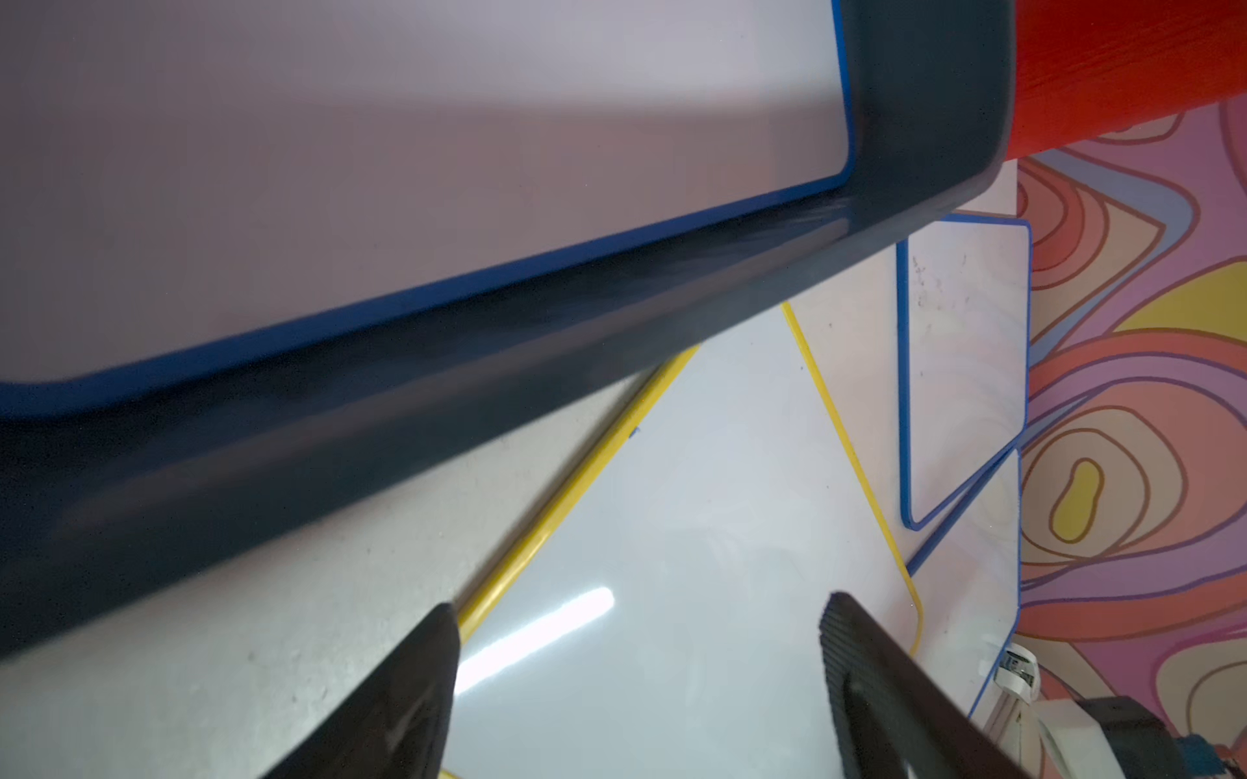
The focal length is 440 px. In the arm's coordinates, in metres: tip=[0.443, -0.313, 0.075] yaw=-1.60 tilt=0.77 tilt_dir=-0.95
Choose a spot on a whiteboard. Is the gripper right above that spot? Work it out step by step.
Whiteboard: at (963, 263)
Spot straight below the gripper: (519, 548)
Error right in the picture ≈ 0.367 m
Error up in the picture ≈ 0.131 m
Picture right, in the arm's axes = (cos(yaw), sin(yaw)) = (cos(-1.60), sin(-1.60)) = (-0.029, -1.000)
Picture up, in the arm's axes = (-sin(yaw), cos(yaw)) = (1.000, -0.029)
Move = error right × picture right + error up × picture up = 0.367 × (-0.029, -1.000) + 0.131 × (1.000, -0.029) = (0.120, -0.371) m
Goal = tip + move = (0.443, -0.313) + (0.120, -0.371) = (0.563, -0.684) m
Distance to move = √(0.120² + (-0.371)²) = 0.390 m
Lined up (within 0.02 m)? 0.390 ≥ 0.02, so no
